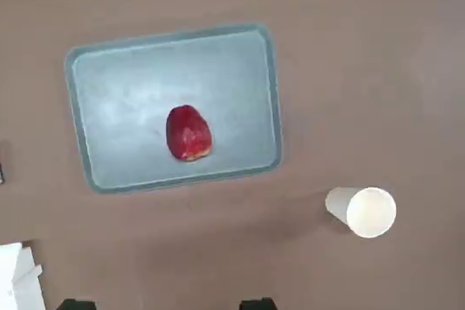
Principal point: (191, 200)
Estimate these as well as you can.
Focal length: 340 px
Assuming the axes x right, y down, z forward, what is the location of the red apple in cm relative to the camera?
(-0.3, -9.8, 50.3)
